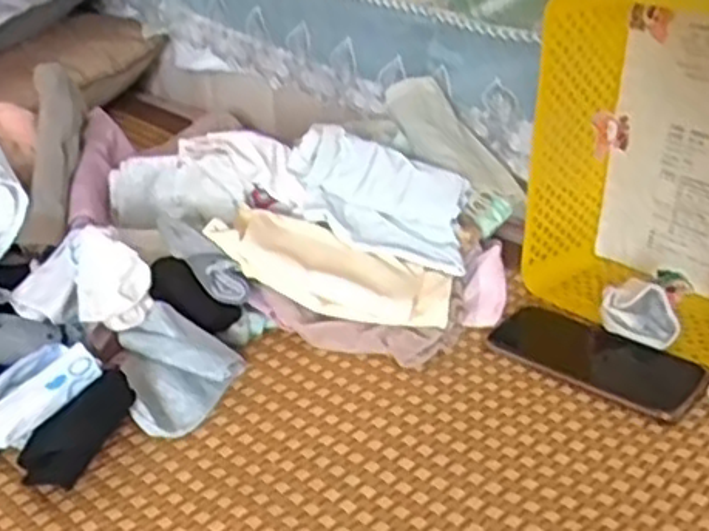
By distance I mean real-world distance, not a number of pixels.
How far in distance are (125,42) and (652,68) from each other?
0.785m

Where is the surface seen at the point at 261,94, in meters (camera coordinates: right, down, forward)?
(-0.132, -0.243, 1.228)

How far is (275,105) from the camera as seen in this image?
3.896 ft

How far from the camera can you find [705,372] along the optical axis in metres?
0.685

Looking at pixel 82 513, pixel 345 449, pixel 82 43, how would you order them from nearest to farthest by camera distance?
pixel 82 513 < pixel 345 449 < pixel 82 43

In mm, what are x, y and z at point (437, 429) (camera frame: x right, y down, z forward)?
(62, 123, 645)

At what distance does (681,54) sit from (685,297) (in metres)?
0.216

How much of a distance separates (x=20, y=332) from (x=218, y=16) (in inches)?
25.29

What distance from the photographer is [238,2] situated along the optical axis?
3.757 ft

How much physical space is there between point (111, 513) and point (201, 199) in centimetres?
34.1

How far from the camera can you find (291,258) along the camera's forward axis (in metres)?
0.739

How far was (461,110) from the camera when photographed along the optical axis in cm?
96.5

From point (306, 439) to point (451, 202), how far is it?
27.3 cm

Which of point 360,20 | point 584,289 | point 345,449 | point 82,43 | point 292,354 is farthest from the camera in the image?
point 82,43

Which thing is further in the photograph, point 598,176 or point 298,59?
point 298,59

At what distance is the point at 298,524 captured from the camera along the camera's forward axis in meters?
0.563

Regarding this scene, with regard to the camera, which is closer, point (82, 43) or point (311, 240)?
point (311, 240)

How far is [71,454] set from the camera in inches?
22.92

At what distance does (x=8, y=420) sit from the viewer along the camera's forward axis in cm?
59.5

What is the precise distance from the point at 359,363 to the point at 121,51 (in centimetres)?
74.8

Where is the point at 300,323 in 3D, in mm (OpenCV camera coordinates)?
(-47, 51, 754)

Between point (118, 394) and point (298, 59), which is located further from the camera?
point (298, 59)

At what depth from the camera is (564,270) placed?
84.6 centimetres
